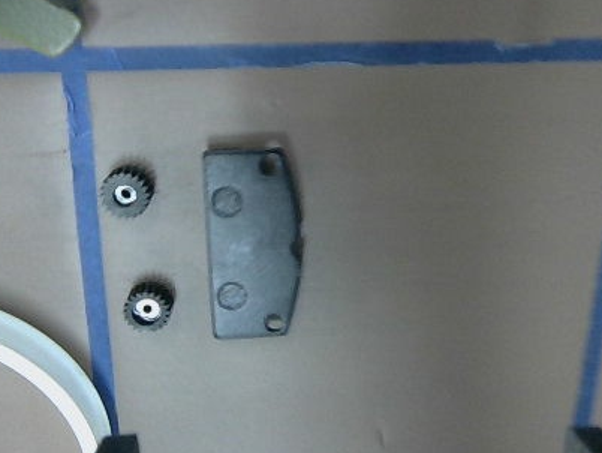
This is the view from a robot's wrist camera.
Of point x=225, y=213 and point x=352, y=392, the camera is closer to point x=225, y=213.
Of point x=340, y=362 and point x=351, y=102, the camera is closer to point x=351, y=102.
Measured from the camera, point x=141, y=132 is 0.296m away.
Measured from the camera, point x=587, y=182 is 0.311m away.
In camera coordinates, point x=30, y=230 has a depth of 0.311m.
